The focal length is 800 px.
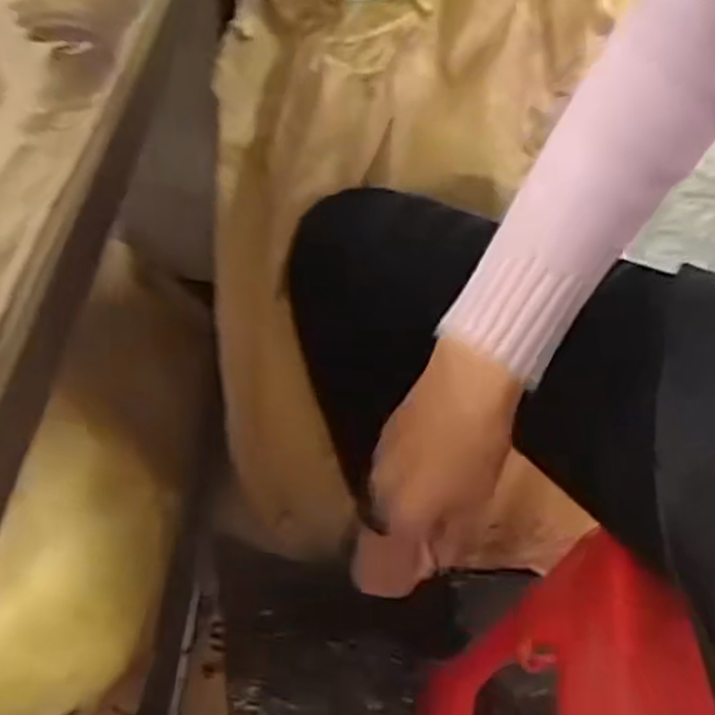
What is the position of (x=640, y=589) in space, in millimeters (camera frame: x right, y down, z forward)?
(176, 145, 512)

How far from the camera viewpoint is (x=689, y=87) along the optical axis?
381 mm

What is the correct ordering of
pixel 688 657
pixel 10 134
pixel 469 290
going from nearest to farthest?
pixel 10 134
pixel 469 290
pixel 688 657

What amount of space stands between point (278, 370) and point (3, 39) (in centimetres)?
50.9

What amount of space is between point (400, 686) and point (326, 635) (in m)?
0.10

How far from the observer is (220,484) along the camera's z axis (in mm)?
972

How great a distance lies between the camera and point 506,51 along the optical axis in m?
0.54

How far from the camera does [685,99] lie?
38.3 cm

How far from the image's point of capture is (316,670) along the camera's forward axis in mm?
897

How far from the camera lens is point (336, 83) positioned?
531mm

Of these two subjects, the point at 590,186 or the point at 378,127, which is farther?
the point at 378,127

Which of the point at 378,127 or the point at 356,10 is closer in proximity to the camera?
the point at 356,10

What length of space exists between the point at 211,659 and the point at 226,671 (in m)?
0.03

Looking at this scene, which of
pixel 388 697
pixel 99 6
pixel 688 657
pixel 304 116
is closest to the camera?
pixel 99 6

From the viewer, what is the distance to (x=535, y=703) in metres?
0.91

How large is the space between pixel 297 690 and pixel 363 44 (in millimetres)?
691

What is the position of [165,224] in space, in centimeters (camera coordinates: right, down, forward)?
(-24.9, -17.2, 102.1)

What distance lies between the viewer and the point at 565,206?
0.40 m

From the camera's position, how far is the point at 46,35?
1.177 feet

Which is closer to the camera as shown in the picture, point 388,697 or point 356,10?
point 356,10

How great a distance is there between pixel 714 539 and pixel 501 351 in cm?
13.5

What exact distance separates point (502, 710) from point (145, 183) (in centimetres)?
74.2

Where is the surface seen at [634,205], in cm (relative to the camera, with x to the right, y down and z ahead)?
(13.4, -7.4, 39.9)
